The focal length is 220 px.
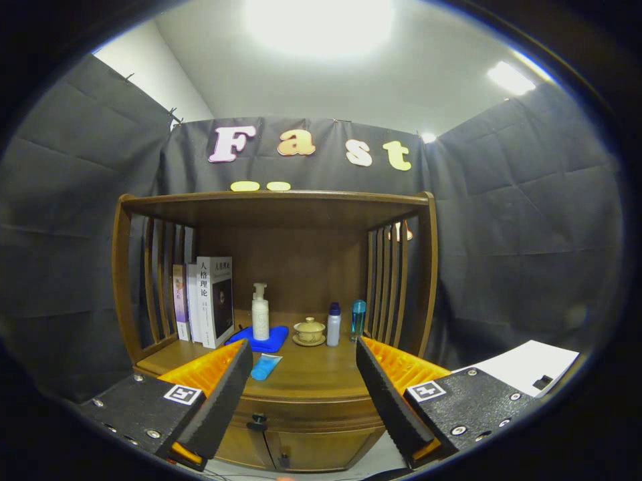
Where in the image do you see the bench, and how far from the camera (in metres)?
(308, 377), 0.346 metres

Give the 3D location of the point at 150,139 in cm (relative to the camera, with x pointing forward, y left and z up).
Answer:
(85.7, 97.7, 71.5)

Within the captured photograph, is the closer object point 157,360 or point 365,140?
point 157,360

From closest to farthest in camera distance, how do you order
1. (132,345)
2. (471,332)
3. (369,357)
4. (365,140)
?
(369,357) < (132,345) < (471,332) < (365,140)

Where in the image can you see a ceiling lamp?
(318,23)

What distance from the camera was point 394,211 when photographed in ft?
1.21

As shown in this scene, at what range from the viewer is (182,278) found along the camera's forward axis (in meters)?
0.45

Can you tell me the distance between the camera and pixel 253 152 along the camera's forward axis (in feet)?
3.80

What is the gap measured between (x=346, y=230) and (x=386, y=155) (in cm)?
88.6

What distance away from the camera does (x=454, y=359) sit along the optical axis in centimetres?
83.2

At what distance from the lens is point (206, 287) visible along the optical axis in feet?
1.44

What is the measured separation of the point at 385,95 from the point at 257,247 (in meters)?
2.22

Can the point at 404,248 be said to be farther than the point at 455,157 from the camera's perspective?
No

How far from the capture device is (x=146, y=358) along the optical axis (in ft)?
0.94

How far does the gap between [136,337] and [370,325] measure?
582mm

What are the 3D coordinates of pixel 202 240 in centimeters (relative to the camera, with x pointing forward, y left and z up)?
(62.0, 37.3, 0.2)

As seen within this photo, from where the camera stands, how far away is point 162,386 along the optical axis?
0.170 ft

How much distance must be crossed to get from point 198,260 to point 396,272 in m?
0.44

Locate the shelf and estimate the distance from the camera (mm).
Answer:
[275,200], 303 mm

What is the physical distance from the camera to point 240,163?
3.727ft
